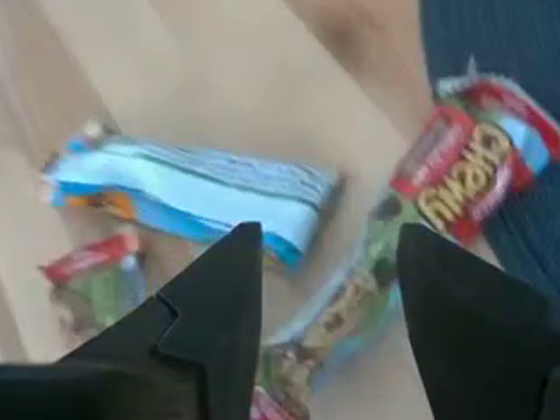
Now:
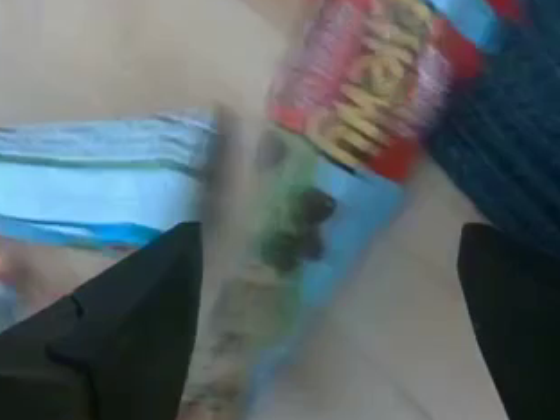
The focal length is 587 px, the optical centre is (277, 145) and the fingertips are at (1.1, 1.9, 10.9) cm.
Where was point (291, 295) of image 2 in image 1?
[381, 304]
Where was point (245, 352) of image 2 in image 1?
[338, 336]
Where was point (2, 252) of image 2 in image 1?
[139, 235]
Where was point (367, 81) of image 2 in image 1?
[461, 178]
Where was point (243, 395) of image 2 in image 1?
[323, 370]
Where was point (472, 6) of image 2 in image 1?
[536, 146]
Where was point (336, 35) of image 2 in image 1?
[447, 144]
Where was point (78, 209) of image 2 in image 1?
[227, 215]
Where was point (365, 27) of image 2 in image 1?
[466, 144]
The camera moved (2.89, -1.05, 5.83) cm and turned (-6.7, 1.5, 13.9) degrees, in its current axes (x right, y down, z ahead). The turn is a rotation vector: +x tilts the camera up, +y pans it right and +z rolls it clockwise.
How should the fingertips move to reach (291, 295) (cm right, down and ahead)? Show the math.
Match in image 1: (381, 304)
Lens distortion: small
With the camera's turn undone = (381, 304) rotated by (6.7, -1.5, -13.9) degrees = (389, 206)
Disparity in x = 389 − 291 = 98 px
Pixels from centre = 389 − 277 = 112 px
Depth = (focal length × move right − pixels from centre × move ahead) ÷ disparity = (587 × 2.89 − 112 × 5.83) ÷ 98 = (1696.43 − 652.96) ÷ 98 = 1043.47 ÷ 98 = 10.6 cm
Right of the camera = (x − centre x) × depth ÷ focal length = (291 − 277) × 10.6 ÷ 587 = 0.3 cm
Down from the camera = (y − centre y) × depth ÷ focal length = (295 − 145) × 10.6 ÷ 587 = 2.7 cm
Offset = (right, down, depth) − fingertips = (0.3, 2.7, 10.6) − (1.1, 1.9, 10.9) = (-0.8, 0.8, -0.3) cm
Would the fingertips close on that exact spot? yes
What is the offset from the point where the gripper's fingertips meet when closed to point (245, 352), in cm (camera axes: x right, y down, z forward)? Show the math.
Match in image 1: (338, 336)
Lens distortion: small
With the camera's turn undone = (338, 336) rotated by (6.7, -1.5, -13.9) degrees = (356, 245)
Disparity in x = 356 − 245 = 111 px
Pixels from centre = 356 − 277 = 79 px
Depth = (focal length × move right − pixels from centre × move ahead) ÷ disparity = (587 × 2.89 − 79 × 5.83) ÷ 111 = (1696.43 − 460.57) ÷ 111 = 1235.86 ÷ 111 = 11.1 cm
Right of the camera = (x − centre x) × depth ÷ focal length = (245 − 277) × 11.1 ÷ 587 = -0.6 cm
Down from the camera = (y − centre y) × depth ÷ focal length = (352 − 145) × 11.1 ÷ 587 = 3.9 cm
Offset = (right, down, depth) − fingertips = (-0.6, 3.9, 11.1) − (1.1, 1.9, 10.9) = (-1.7, 2.0, 0.2) cm
Would the fingertips close on that exact spot? no
